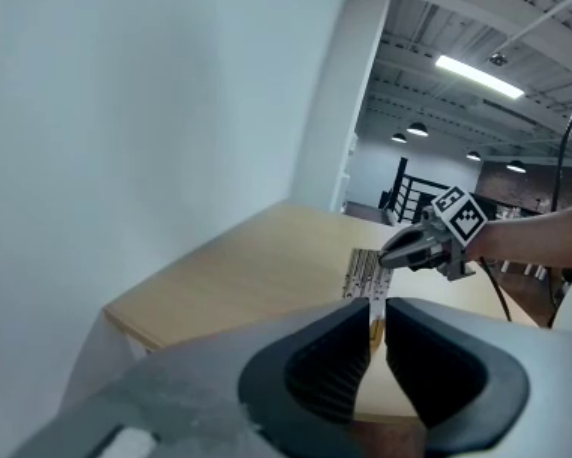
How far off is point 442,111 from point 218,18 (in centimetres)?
393.8

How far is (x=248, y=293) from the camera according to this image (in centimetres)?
51.8

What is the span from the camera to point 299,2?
56.1 cm

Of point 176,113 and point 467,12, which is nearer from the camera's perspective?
point 176,113

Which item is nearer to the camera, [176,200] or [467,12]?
[176,200]

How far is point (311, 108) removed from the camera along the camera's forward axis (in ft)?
3.879

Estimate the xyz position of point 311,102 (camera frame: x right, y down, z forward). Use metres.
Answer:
(0.107, -0.689, 1.134)

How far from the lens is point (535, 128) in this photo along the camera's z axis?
6.363ft

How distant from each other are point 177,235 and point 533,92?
393.1 cm

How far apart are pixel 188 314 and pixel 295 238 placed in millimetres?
466

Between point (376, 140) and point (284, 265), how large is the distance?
11.413 feet

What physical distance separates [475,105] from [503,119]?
0.564m

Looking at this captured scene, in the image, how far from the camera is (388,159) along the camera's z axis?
11.202 ft

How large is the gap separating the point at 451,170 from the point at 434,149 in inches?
19.28

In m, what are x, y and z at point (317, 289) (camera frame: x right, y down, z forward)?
(0.072, 0.149, 0.568)

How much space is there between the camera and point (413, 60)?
2.150 m

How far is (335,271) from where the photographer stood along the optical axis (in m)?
0.657

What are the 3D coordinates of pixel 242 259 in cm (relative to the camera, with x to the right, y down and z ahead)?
(-11.5, 7.9, 63.4)

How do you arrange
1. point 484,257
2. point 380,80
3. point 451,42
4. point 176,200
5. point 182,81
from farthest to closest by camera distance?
1. point 380,80
2. point 451,42
3. point 176,200
4. point 182,81
5. point 484,257

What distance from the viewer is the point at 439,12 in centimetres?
120.3

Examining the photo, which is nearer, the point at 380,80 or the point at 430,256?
the point at 430,256

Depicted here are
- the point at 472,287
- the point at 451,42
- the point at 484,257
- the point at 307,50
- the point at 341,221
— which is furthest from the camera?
the point at 451,42

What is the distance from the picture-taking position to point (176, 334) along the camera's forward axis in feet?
1.249
